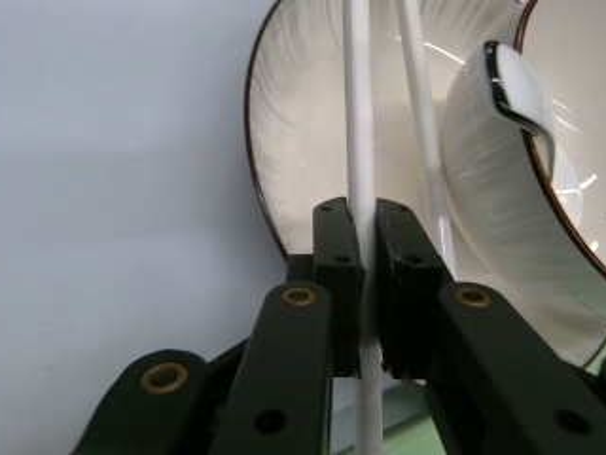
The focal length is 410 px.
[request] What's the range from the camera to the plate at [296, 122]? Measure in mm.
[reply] about 158 millimetres
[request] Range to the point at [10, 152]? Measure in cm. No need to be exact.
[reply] about 13 centimetres
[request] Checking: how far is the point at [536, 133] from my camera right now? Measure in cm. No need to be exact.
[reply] about 10 centimetres
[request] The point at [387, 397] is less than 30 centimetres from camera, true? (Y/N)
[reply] Y
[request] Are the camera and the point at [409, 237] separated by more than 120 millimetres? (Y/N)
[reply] N
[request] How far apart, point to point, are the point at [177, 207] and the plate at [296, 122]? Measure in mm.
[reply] about 55 millimetres
